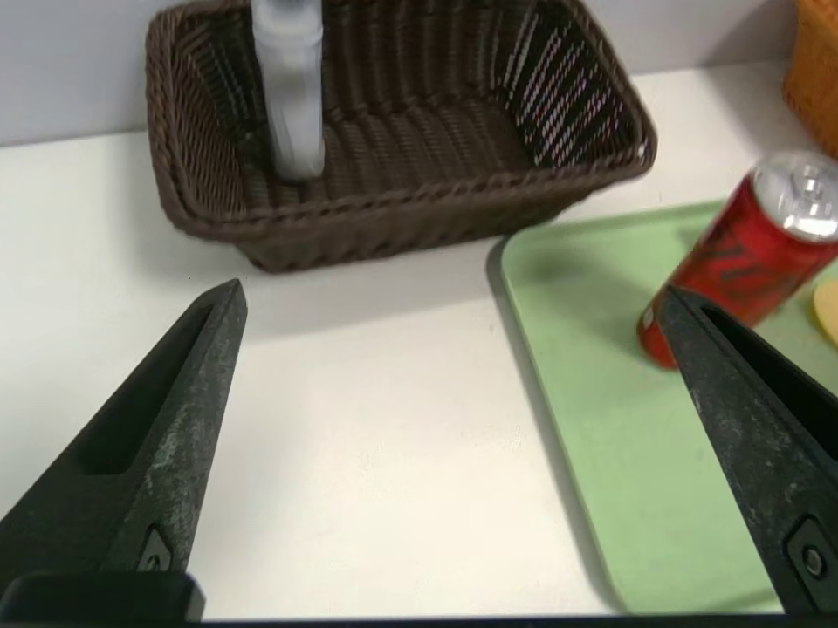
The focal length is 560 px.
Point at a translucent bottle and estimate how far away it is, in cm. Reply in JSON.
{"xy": [284, 29], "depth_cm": 31.2}
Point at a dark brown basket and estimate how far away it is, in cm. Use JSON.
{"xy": [489, 123], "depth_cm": 47.1}
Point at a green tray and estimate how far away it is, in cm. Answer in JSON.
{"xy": [586, 269], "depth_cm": 41.2}
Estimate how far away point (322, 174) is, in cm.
43.2
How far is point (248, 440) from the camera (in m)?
0.342
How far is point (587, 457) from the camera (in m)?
0.345
